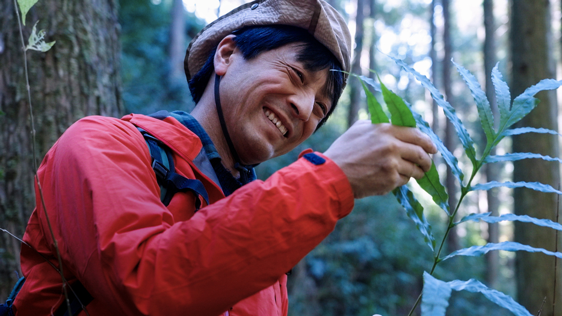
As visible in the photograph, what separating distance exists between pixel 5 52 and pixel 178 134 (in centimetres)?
165

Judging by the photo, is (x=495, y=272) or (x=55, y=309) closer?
(x=55, y=309)

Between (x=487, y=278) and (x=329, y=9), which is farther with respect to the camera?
(x=487, y=278)

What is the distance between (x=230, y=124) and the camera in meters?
1.56

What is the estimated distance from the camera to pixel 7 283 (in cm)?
203

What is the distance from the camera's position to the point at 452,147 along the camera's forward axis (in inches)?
498

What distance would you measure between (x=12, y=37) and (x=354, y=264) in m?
7.56

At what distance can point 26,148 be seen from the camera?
2152 millimetres

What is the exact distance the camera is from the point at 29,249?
121cm

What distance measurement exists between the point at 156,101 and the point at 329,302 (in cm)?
608

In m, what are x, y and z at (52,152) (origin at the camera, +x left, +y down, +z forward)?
(0.69, -0.02, 1.13)

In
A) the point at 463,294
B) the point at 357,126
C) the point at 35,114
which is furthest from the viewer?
the point at 463,294

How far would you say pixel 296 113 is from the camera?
4.98 ft

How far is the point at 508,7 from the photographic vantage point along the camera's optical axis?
8.84 m

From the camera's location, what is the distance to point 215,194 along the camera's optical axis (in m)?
1.33

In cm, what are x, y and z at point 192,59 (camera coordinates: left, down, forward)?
(47, -53, 201)

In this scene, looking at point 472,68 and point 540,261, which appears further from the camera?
point 472,68

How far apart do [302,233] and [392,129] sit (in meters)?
0.35

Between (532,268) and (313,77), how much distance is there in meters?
3.45

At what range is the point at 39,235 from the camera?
117cm

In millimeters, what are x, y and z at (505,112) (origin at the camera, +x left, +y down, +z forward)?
(-640, -130, 1070)

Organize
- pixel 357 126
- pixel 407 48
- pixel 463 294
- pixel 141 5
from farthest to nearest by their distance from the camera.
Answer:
pixel 407 48 > pixel 141 5 > pixel 463 294 > pixel 357 126

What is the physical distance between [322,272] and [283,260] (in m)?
7.08
